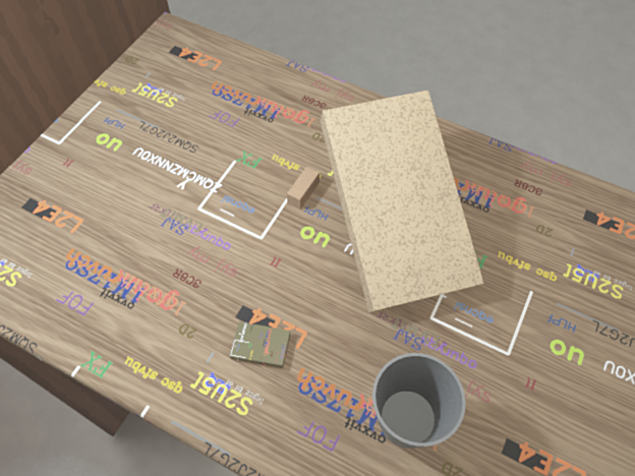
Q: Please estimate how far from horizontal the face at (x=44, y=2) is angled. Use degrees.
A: about 90 degrees
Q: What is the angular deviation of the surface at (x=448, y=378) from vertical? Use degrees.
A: about 11 degrees
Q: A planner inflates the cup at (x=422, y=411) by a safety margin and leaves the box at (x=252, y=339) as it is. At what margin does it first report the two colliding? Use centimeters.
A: about 11.4 cm
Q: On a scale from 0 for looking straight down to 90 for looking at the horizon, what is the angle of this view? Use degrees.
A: about 30 degrees
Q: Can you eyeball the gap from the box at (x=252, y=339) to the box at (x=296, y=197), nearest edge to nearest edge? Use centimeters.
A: about 17.2 cm
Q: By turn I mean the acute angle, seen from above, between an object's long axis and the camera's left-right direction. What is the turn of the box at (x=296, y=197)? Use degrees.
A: about 60 degrees
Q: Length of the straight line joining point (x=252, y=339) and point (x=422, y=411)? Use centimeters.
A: about 20.7 cm
